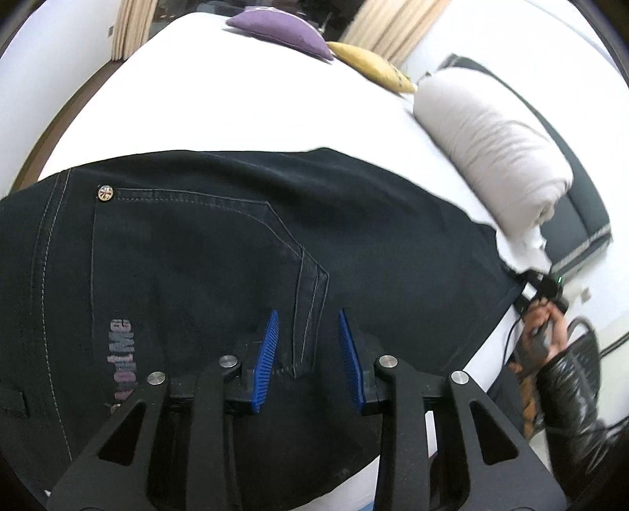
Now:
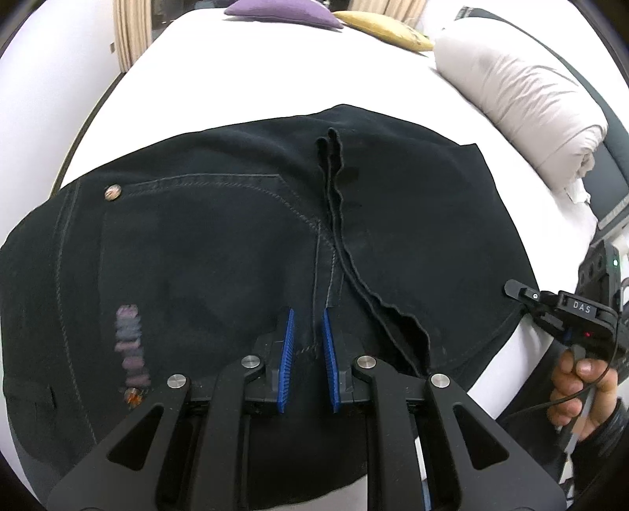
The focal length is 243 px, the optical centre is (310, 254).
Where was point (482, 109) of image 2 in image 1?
[450, 157]
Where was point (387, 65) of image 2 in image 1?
[372, 105]
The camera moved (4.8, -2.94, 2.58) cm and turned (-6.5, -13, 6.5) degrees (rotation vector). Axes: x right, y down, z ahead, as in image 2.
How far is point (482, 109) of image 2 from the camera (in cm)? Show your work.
In image 1: (450, 157)
Lens distortion: too large to triangulate
Depth by eye ~ 46.5 cm
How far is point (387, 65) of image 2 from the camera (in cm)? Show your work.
In image 1: (372, 105)
Lens distortion: too large to triangulate
Depth by eye ~ 47.4 cm
